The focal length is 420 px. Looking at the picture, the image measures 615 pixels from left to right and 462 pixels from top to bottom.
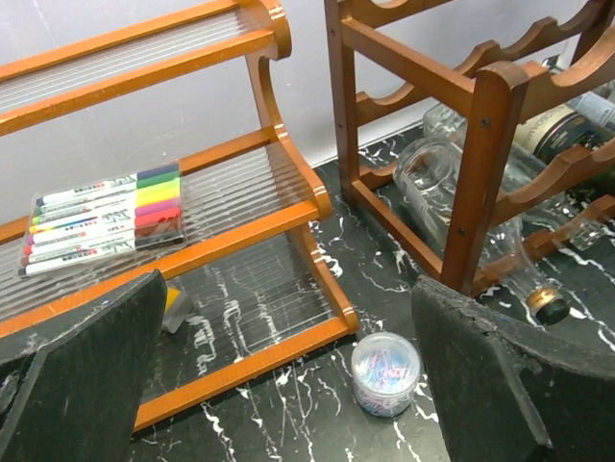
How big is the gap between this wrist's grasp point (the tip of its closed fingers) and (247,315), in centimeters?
34.1

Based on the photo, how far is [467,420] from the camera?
0.337 ft

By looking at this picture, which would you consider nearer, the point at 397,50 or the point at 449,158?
the point at 397,50

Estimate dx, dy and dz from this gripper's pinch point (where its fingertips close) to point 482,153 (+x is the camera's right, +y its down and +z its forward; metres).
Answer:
(0.133, -0.074, 0.151)

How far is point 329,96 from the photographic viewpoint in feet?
2.016

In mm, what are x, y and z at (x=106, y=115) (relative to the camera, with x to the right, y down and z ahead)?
(-246, -140, 497)

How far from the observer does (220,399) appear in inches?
16.22

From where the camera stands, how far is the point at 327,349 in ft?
1.433

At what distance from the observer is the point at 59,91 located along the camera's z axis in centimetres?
27.2

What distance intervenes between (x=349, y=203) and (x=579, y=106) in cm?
33.8

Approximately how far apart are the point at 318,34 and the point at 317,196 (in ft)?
1.024

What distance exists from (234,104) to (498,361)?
20.97 inches

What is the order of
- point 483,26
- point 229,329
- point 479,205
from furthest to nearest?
point 483,26, point 229,329, point 479,205

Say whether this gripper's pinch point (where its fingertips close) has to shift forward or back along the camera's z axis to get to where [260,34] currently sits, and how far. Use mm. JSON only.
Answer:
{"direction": "forward", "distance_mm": 135}

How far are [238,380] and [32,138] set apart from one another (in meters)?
0.369

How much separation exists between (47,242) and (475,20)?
25.82 inches

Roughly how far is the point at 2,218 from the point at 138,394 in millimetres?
516

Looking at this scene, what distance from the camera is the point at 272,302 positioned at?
19.00 inches

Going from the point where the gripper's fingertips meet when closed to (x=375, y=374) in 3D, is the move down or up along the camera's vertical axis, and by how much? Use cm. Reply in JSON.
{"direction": "down", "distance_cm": 10.5}

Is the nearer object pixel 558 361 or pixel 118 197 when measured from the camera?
pixel 558 361

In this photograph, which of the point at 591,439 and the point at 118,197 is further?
the point at 118,197

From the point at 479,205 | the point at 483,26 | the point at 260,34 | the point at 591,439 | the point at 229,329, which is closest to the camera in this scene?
the point at 591,439

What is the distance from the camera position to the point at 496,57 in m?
0.535

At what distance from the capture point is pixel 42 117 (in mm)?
253

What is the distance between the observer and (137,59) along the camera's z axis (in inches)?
11.42

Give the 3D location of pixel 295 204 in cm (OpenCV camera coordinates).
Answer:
(-1.1, -2.3, 36.8)

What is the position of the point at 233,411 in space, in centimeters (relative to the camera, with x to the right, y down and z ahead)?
(-7.2, 17.7, 40.3)
